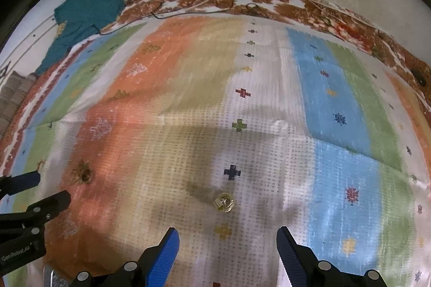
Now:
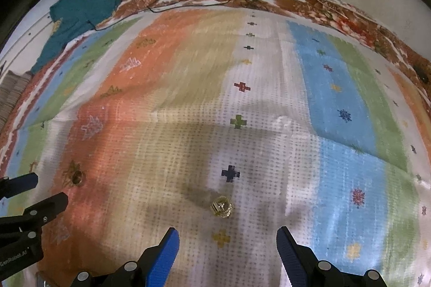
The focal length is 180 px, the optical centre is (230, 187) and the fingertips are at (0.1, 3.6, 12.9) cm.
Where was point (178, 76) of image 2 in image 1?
[183, 82]
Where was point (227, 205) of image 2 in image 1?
[229, 201]
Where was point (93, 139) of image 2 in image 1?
[102, 140]
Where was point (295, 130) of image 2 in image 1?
[292, 133]
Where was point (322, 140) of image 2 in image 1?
[317, 142]
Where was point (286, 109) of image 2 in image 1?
[284, 113]
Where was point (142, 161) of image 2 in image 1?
[149, 161]
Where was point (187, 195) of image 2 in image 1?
[192, 191]
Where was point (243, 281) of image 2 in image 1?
[243, 272]
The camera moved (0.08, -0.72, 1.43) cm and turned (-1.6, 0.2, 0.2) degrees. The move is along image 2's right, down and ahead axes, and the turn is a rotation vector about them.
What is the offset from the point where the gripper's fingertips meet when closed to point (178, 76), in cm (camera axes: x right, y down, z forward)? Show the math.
Match in image 1: (183, 82)
Lens distortion: too large to triangulate
Depth ≈ 19.8 cm
Right of the camera ≈ -6.9 cm
Down from the camera ≈ -14.8 cm
Offset = (right, down, depth) − fingertips = (-6.9, -14.8, 19.8) − (0.1, 3.6, 12.9) = (-7.0, -18.4, 6.9) cm
Is that point where the fingertips would close? no
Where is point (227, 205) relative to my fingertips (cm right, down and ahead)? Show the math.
Match in image 1: (229, 201)
Lens distortion: small
Corrected for the turn = (229, 201) rotated by (1.6, -0.2, -0.2) degrees = (228, 196)
Parallax in y = 196 − 205 = -9 px, too small to triangulate
Depth ≈ 15.4 cm
Right of the camera = (x − centre x) × depth / focal length = (227 − 230) × 15.4 / 180 = -0.3 cm
Down from the camera = (y − centre y) × depth / focal length = (205 − 187) × 15.4 / 180 = 1.5 cm
Offset = (right, down, depth) − fingertips = (-0.3, 1.5, 15.4) − (0.1, 3.6, 12.9) = (-0.4, -2.1, 2.5) cm
Is that point where the fingertips would close? no
